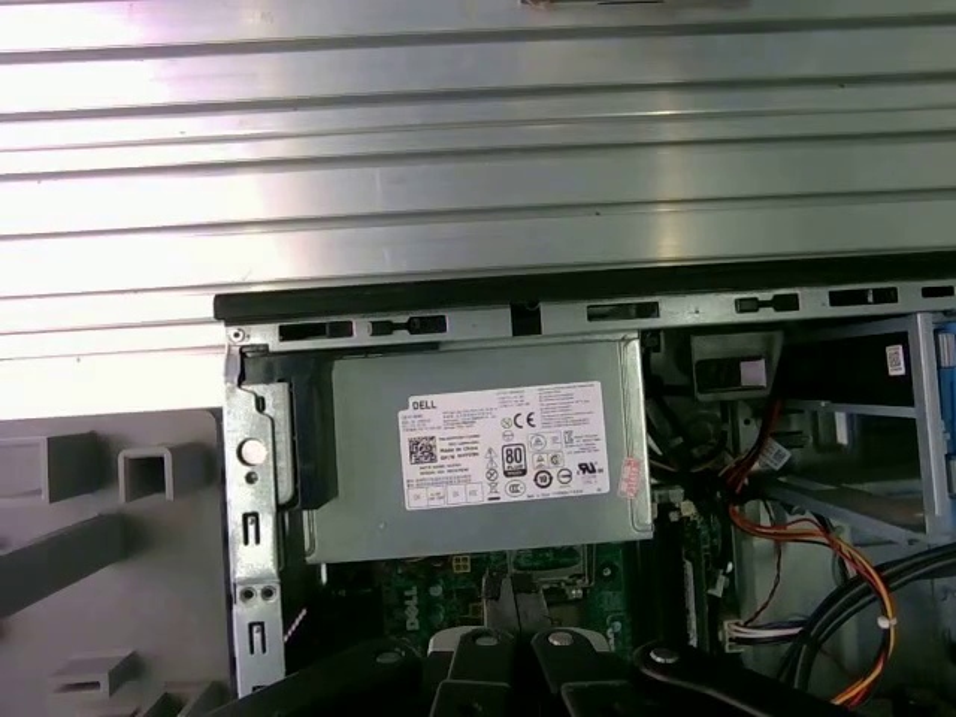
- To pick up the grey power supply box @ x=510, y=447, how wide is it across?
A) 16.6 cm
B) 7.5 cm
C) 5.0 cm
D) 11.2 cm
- B
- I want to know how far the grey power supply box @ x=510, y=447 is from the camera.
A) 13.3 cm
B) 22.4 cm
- B
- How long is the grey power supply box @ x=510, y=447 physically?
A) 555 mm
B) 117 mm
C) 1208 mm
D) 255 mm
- B
